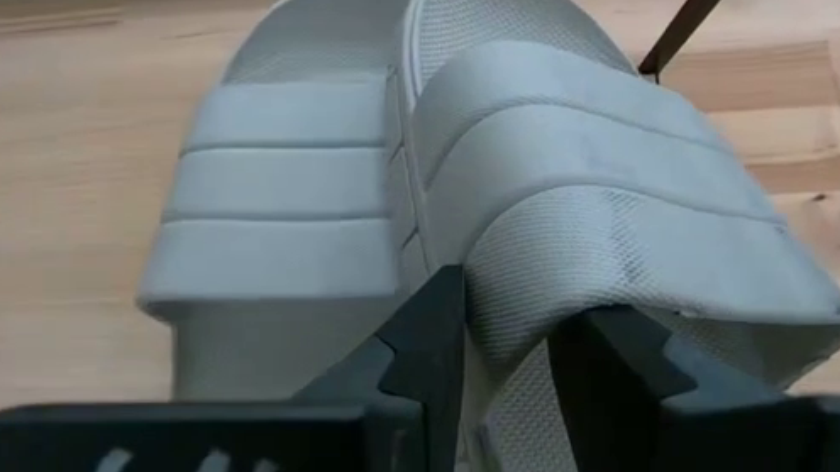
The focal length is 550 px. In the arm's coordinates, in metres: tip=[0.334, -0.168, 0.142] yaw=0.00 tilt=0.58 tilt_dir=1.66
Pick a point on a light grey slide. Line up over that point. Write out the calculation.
Light grey slide: pixel (618, 210)
Where the gripper would land: (512, 288)
Error right in the picture ≈ 0.017 m
Error up in the picture ≈ 0.012 m
Picture right, in the arm's axes = (cos(yaw), sin(yaw)) = (cos(0.00), sin(0.00)) = (1.000, 0.000)
Picture up, in the arm's axes = (-sin(yaw), cos(yaw)) = (0.000, 1.000)
Move = error right × picture right + error up × picture up = 0.017 × (1.000, 0.000) + 0.012 × (0.000, 1.000) = (0.017, 0.012) m
Target = tip + move = (0.334, -0.168) + (0.017, 0.012) = (0.351, -0.156) m
Distance to move = √(0.017² + 0.012²) = 0.021 m
Lined up already (within 0.02 m)? 0.021 ≥ 0.02, so no
